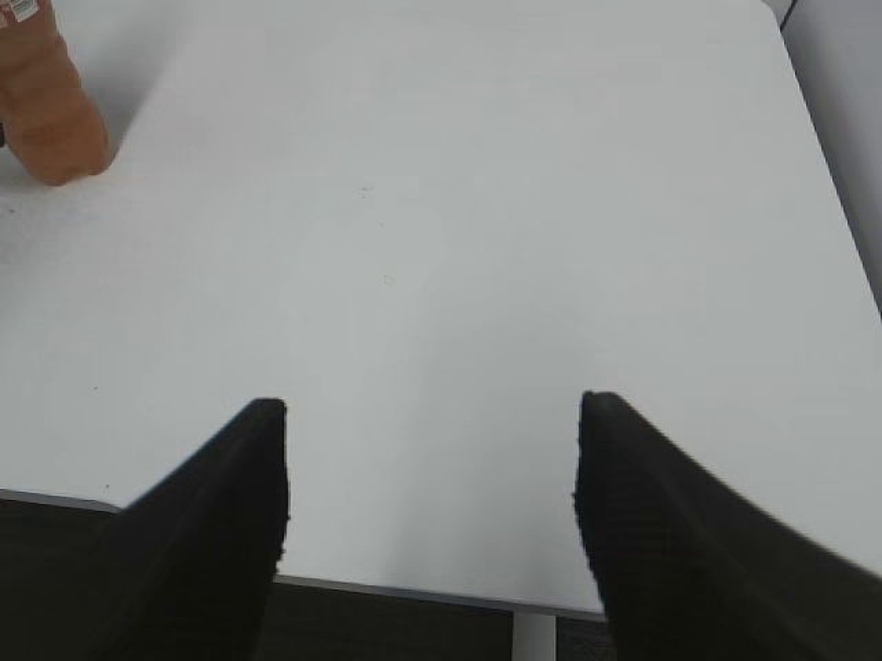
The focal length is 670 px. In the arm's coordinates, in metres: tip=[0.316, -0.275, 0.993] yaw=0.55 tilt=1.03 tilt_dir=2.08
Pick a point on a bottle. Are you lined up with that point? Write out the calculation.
Bottle: at (57, 134)
Going straight down, the gripper lands at: (400, 655)
Offset right in the image ≈ -0.226 m
Offset up in the image ≈ 0.298 m
Image right, in the arm's axes = (cos(yaw), sin(yaw)) = (cos(0.55), sin(0.55)) = (0.853, 0.523)
Image up, in the arm's axes = (-sin(yaw), cos(yaw)) = (-0.523, 0.853)
Move = offset right · image right + offset up · image up = -0.226 · (0.853, 0.523) + 0.298 · (-0.523, 0.853) = (-0.349, 0.136) m
Goal = tip + move = (0.316, -0.275) + (-0.349, 0.136) = (-0.033, -0.139) m
Distance to move = √((-0.349)² + 0.136²) = 0.375 m
Lined up (within 0.02 m)? 0.375 ≥ 0.02, so no
